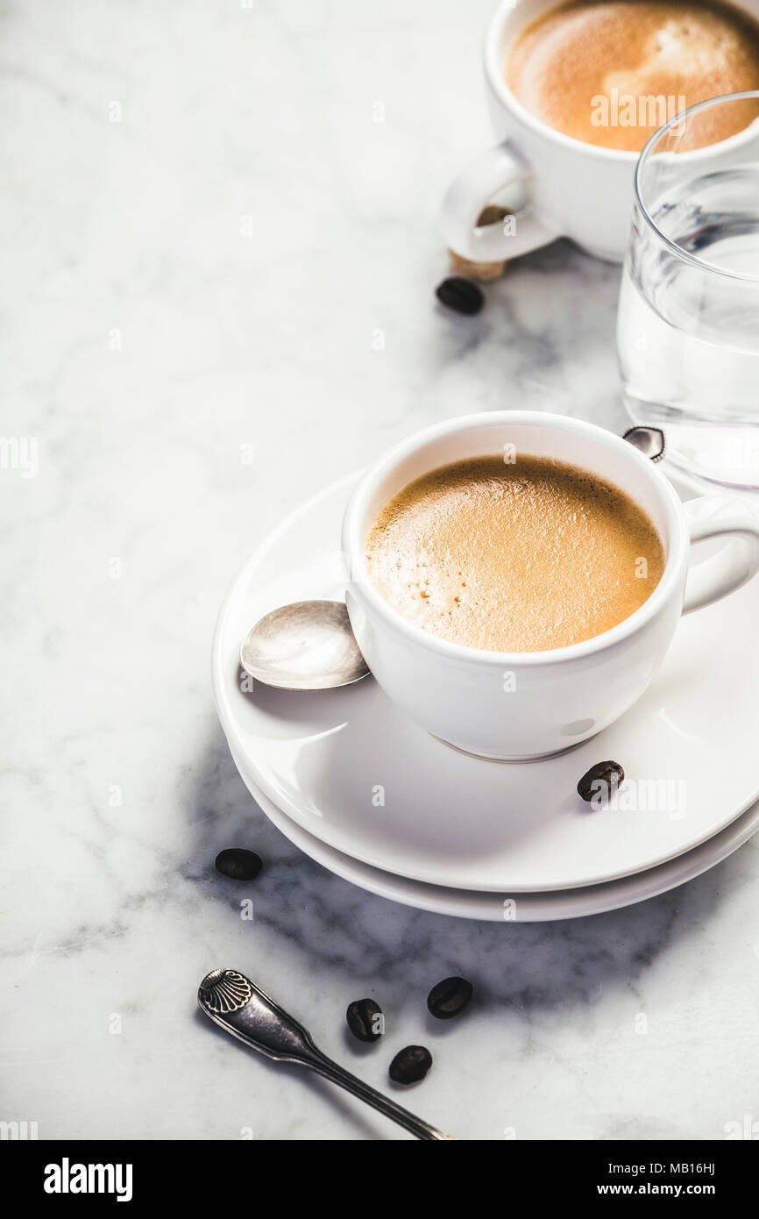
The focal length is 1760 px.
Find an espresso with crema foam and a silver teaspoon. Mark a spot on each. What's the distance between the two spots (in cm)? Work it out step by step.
Espresso with crema foam: at (514, 555), depth ≈ 41.3 cm
Silver teaspoon: at (290, 1040), depth ≈ 40.2 cm
Difference across the image ≈ 12.3 cm
Depth difference = 41.3 - 40.2 = 1.1 cm
Distance = sqrt(difference across the image^2 + depth difference^2) = sqrt(12.3^2 + 1.1^2) = 12.3 cm
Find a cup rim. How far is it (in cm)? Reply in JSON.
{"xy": [511, 657], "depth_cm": 37.6}
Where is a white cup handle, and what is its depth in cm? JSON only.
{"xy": [478, 197], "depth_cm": 49.9}
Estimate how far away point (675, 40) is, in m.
0.522
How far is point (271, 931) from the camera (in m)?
0.423
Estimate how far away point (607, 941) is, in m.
0.416
